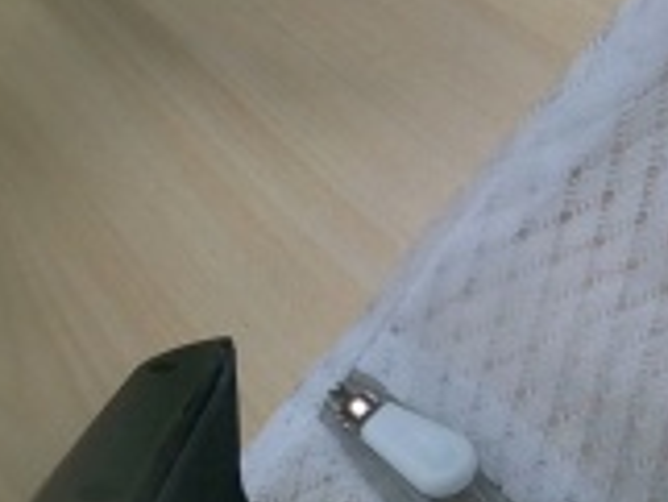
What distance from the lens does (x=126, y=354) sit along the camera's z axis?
185 mm

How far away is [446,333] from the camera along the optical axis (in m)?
0.149

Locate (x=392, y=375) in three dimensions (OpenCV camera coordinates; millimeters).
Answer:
(10, 21, 150)

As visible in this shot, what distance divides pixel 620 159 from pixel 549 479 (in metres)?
0.053

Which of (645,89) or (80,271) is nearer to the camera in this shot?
(645,89)

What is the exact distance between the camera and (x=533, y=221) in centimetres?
15.0

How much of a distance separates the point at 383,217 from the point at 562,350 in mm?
48

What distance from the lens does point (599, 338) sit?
13.7cm

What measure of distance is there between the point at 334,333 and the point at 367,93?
0.174ft

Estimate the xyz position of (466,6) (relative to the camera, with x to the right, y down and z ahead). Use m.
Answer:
(0.027, -0.049, 0.188)

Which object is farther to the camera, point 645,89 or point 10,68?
point 10,68

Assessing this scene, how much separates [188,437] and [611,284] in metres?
0.084

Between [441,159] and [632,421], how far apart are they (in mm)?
66

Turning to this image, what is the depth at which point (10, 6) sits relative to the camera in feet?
0.849

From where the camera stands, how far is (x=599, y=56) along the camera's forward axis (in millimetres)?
146

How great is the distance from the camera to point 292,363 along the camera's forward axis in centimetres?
16.7

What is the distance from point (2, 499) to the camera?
0.184m

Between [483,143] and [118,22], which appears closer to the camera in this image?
[483,143]

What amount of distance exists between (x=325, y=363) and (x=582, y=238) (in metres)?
0.048

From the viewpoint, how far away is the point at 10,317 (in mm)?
206

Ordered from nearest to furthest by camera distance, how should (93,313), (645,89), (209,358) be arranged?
(209,358) → (645,89) → (93,313)

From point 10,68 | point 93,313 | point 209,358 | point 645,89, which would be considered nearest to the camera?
point 209,358

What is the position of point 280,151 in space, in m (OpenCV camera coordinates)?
(-0.011, -0.020, 0.192)
